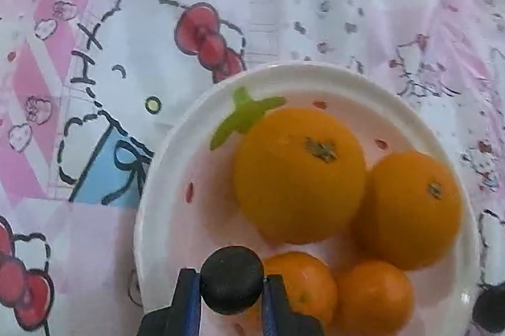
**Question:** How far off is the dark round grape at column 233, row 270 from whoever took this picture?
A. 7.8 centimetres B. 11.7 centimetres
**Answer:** B

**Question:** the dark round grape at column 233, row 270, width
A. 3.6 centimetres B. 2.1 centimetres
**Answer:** B

